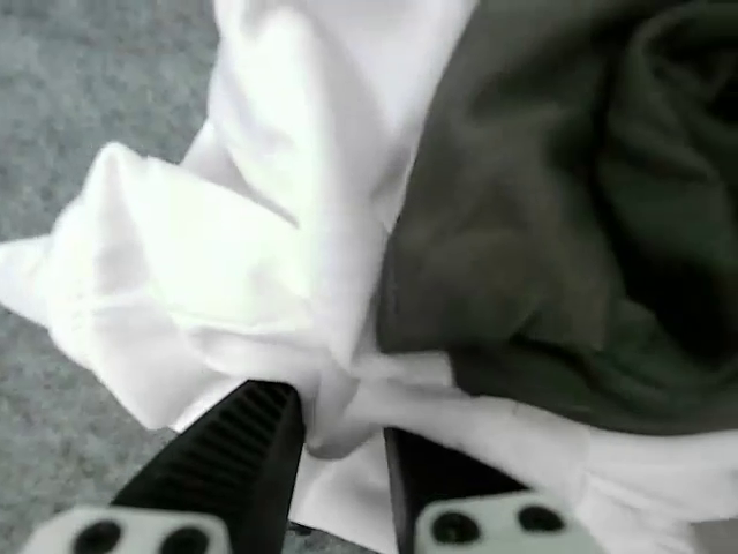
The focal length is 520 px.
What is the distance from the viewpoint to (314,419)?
0.376ft

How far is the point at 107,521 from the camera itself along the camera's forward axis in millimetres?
71

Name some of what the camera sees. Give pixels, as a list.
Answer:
- white shirt (232, 266)
- dark shirt (577, 208)

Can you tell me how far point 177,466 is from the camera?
0.285ft

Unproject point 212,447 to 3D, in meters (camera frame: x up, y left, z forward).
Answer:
(-0.031, 0.025, 0.092)

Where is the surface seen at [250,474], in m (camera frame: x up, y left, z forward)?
(-0.033, 0.017, 0.086)

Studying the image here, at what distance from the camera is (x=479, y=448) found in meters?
0.093

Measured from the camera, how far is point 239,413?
0.101m

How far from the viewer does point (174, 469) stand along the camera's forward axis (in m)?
0.086

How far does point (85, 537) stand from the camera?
6.9cm

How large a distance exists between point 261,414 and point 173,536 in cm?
3.4

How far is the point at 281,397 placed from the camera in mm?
108
